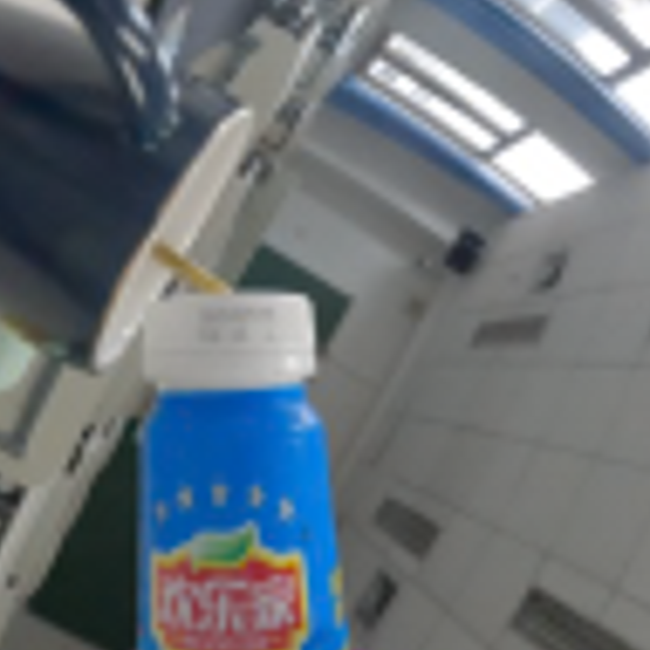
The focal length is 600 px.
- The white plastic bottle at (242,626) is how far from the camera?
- Approx. 0.09 metres
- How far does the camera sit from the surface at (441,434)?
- Approx. 4.55 metres
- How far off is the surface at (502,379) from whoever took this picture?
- Approx. 4.17 metres
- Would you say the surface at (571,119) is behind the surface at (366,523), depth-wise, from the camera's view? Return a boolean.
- False
